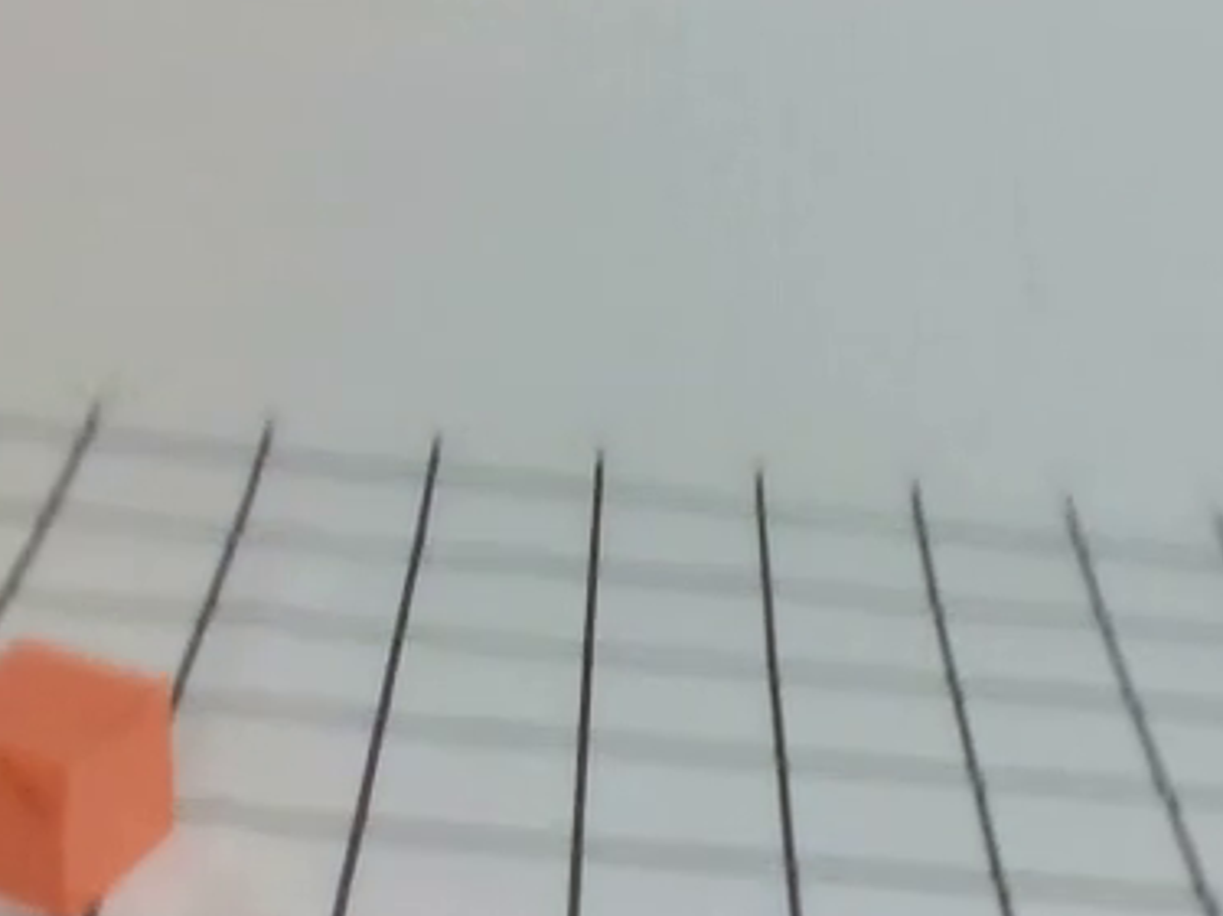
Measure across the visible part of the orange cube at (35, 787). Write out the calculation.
Actual span: about 4.7 cm
Endpoints: (3, 894), (76, 657)
Apparent span = sqrt((76 - 3)^2 + (894 - 657)^2) = 248 px
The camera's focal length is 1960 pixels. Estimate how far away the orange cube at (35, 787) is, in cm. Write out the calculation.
Distance = focal length * actual span / apparent span = 1960 * 4.7 / 248 = 37.1 cm
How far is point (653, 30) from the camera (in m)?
0.50
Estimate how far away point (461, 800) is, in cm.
42.0
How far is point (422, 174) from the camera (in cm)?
51.8
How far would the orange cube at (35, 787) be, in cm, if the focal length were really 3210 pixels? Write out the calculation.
Distance = focal length * actual span / apparent span = 3210 * 4.7 / 248 = 60.8 cm
